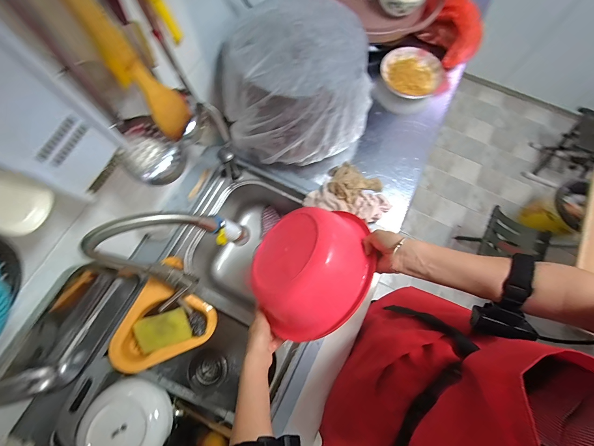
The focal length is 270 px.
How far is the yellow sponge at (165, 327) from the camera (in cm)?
63.5
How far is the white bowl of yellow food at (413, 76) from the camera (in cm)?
87.4
